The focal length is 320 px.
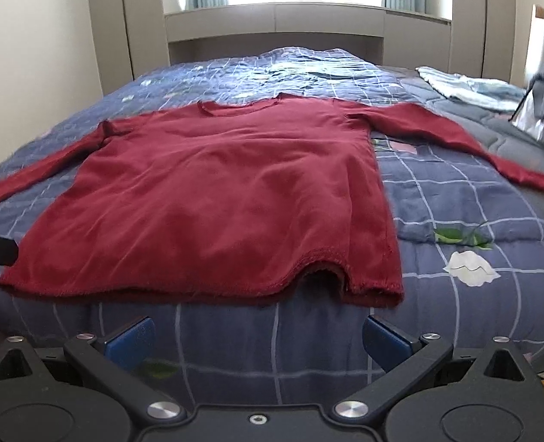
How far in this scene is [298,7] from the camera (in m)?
1.603

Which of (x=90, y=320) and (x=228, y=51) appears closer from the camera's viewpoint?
(x=90, y=320)

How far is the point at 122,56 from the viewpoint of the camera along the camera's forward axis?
5.758 feet

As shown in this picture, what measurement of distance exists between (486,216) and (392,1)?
7.760ft

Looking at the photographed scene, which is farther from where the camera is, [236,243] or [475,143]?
[475,143]

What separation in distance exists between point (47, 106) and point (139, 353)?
1886 millimetres

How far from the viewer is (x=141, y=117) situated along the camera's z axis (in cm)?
54.5

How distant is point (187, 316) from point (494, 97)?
4.268ft

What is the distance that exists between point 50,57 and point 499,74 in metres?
2.898

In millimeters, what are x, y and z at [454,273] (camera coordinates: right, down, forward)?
(145, 40, 220)

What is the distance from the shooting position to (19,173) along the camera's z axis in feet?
1.344

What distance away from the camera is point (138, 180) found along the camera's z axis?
1.164 ft

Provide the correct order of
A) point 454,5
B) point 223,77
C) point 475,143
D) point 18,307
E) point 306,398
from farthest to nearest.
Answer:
point 454,5, point 223,77, point 475,143, point 18,307, point 306,398

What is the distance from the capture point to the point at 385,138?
1.441 feet

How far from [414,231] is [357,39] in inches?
77.22

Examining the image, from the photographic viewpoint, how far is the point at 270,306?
20.5 centimetres

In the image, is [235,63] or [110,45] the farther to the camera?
[110,45]

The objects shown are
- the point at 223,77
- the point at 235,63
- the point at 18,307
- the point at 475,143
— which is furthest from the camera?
the point at 235,63

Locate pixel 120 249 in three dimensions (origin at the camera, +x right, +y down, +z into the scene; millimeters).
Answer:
(-127, 23, 248)

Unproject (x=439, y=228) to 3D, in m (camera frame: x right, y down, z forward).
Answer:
(0.155, 0.005, 0.266)

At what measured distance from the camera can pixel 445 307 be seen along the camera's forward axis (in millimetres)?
199

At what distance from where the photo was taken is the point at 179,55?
189.6 cm

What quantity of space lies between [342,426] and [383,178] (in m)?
0.316
